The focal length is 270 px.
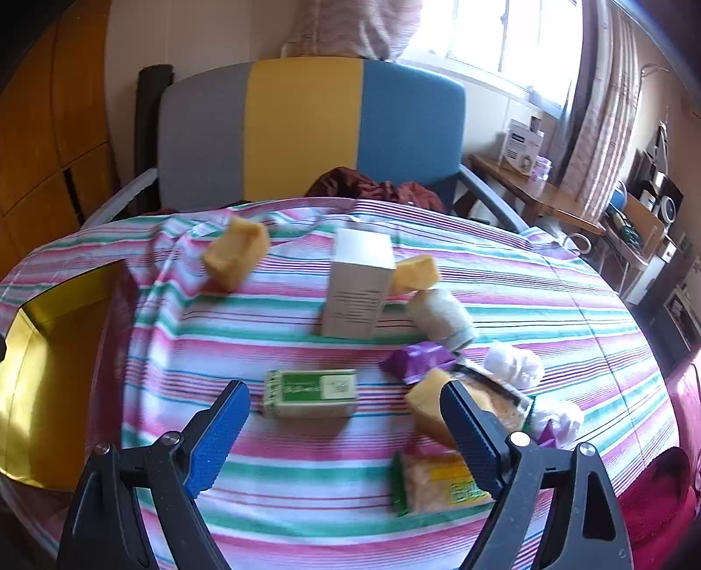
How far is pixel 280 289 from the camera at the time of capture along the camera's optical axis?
1.029ft

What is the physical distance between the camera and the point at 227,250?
283 millimetres

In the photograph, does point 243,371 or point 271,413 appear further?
point 243,371

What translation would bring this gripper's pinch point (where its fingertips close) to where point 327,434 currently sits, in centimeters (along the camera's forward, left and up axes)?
(7.3, 1.6, -6.8)

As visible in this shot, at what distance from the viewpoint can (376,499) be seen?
165 mm

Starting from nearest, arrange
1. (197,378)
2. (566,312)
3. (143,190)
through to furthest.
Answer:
(197,378) < (566,312) < (143,190)

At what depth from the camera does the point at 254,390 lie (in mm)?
222

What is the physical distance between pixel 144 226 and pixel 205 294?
0.28 m

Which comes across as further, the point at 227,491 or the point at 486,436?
the point at 227,491

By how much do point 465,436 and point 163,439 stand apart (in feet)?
0.34

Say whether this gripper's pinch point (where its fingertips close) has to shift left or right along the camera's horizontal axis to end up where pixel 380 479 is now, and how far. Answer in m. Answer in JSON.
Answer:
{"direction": "right", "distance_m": 0.026}

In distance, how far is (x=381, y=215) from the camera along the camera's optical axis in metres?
0.42

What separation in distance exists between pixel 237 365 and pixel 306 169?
76.6cm

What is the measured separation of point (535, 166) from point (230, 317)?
1.26 meters

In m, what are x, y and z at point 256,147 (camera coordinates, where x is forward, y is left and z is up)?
(0.750, 0.296, 0.530)

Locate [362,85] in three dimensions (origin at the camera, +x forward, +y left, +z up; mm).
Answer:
(655, -57, 713)

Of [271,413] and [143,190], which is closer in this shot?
[271,413]

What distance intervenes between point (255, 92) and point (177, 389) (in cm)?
90.6

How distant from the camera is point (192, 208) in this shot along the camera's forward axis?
2.807 ft

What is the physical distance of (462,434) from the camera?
0.284 ft

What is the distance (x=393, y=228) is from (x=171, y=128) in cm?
92.7

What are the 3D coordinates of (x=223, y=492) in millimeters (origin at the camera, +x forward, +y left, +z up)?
(153, 92, -141)

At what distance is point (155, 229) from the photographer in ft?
1.27

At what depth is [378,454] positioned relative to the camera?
193 millimetres

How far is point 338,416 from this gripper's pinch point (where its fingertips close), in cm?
10.1

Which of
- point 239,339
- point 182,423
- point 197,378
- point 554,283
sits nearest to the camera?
point 182,423

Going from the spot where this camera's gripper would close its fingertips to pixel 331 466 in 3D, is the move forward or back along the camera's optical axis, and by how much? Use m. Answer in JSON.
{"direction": "forward", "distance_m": 0.054}
